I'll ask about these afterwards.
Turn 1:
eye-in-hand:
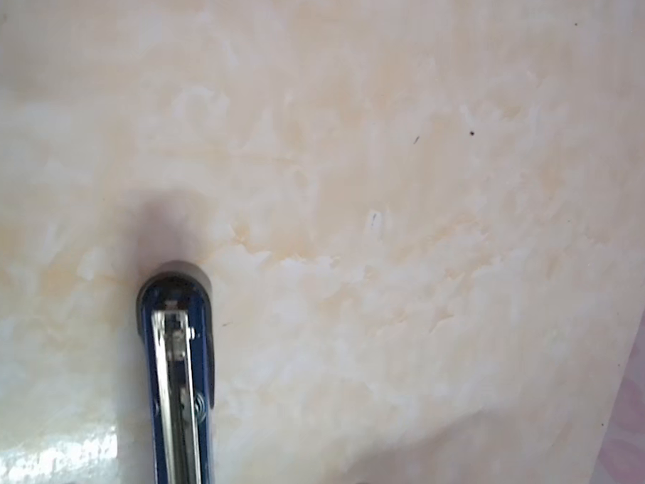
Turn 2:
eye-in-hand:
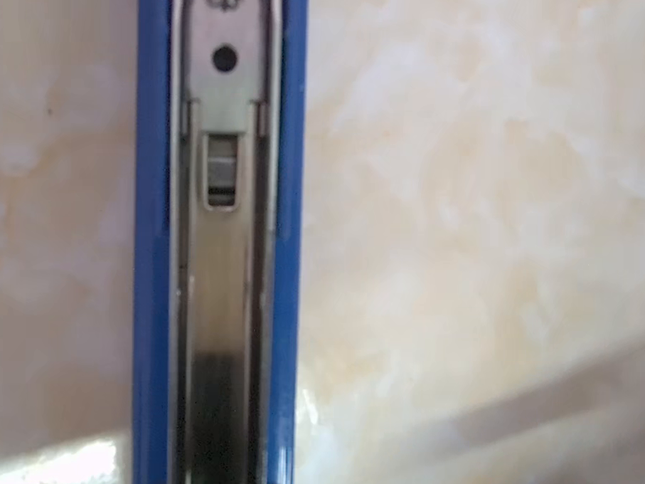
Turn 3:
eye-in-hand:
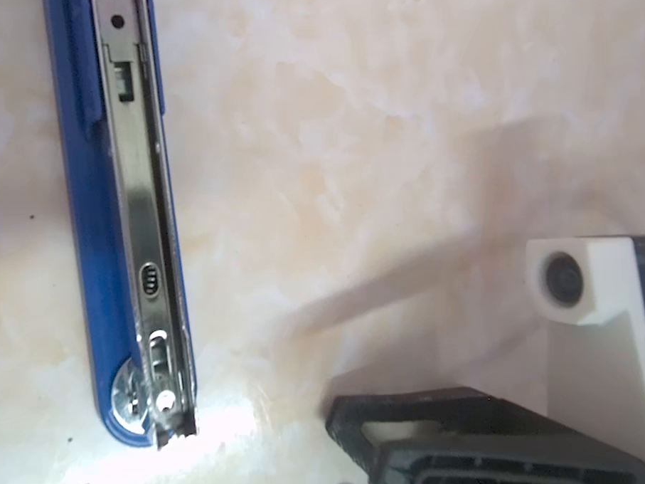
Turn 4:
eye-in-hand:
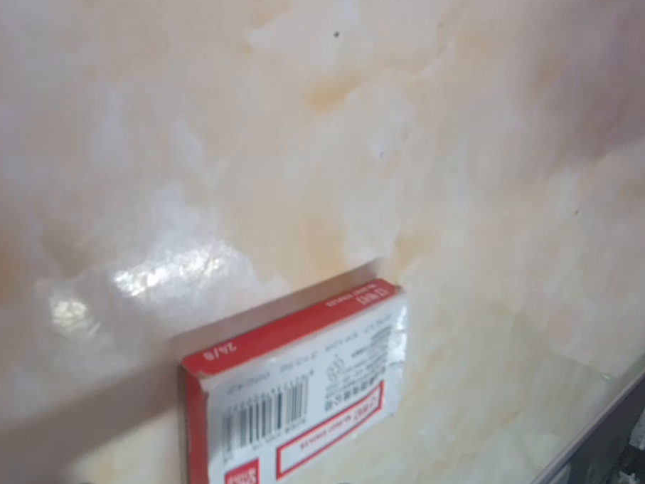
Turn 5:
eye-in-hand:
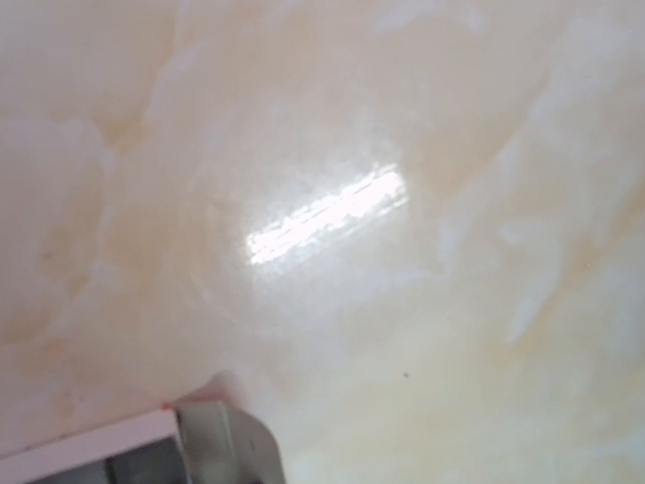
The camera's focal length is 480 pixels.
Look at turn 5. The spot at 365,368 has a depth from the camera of 0.097 m.
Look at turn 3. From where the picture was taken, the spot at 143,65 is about 0.132 m away.
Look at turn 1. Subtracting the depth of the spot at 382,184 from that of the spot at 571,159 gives 0.139 m.
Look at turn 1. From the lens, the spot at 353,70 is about 0.236 m away.
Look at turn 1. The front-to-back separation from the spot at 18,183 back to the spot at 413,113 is 0.130 m.
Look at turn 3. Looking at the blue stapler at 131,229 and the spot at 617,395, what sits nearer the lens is the blue stapler at 131,229.
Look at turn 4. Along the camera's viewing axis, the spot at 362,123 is 0.126 m out.
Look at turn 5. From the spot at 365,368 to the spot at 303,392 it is 0.013 m.
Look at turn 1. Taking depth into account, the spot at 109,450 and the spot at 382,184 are 0.183 m apart.
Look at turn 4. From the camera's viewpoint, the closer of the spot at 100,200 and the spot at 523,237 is the spot at 100,200.
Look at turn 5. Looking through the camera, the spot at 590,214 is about 0.104 m away.
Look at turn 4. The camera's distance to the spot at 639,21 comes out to 0.230 m.
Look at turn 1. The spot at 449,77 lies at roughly 0.286 m from the camera.
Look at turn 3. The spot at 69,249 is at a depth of 0.147 m.
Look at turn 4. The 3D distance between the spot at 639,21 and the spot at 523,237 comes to 0.097 m.
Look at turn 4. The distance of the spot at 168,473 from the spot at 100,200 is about 0.067 m.
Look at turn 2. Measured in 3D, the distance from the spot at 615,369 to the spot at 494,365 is 0.055 m.
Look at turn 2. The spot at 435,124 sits 0.131 m from the camera.
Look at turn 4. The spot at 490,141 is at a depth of 0.173 m.
